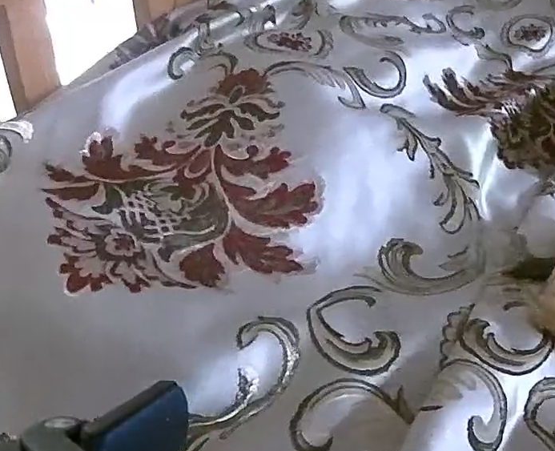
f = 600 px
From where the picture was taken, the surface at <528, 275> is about 30 cm away.
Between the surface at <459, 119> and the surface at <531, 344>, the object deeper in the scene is the surface at <459, 119>.
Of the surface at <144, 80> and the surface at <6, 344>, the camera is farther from the surface at <144, 80>.
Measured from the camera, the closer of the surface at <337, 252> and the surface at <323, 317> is the surface at <323, 317>.
